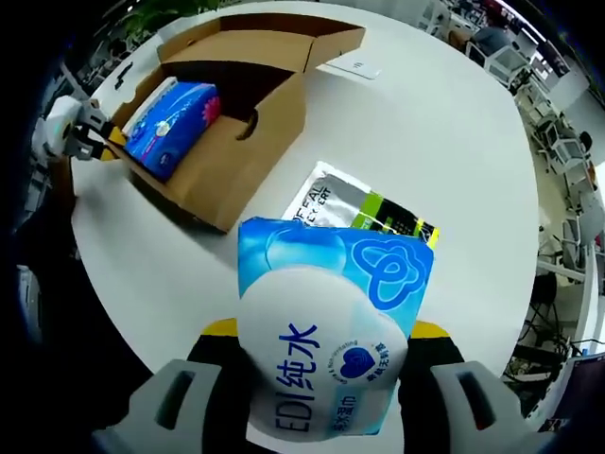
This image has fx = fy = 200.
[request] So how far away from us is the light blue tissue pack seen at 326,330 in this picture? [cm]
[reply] 6.9 cm, roughly.
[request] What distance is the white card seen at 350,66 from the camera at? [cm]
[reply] Approximately 26.5 cm.
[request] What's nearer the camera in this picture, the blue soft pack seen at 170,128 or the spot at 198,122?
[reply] Pretty sure it's the blue soft pack seen at 170,128.
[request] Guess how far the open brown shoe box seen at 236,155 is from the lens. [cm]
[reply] Estimated at 13.6 cm.
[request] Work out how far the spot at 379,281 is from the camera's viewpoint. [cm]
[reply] That's 7.6 cm.
